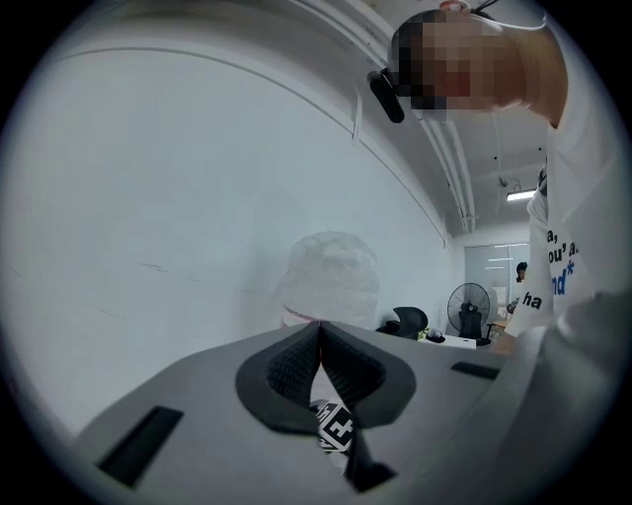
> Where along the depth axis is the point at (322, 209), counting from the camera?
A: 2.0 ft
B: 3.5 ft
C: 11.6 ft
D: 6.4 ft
A
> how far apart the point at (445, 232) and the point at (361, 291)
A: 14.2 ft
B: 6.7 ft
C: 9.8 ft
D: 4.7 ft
C
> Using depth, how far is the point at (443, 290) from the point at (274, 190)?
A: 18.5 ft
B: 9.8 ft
B
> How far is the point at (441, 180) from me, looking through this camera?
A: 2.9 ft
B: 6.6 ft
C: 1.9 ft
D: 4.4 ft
B
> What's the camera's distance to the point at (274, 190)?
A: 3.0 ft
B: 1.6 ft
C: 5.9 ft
B
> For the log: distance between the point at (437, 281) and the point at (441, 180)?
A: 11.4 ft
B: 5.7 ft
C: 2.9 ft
B
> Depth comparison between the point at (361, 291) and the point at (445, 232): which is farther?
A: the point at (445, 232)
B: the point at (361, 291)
A
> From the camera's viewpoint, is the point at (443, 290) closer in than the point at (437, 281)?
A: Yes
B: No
B
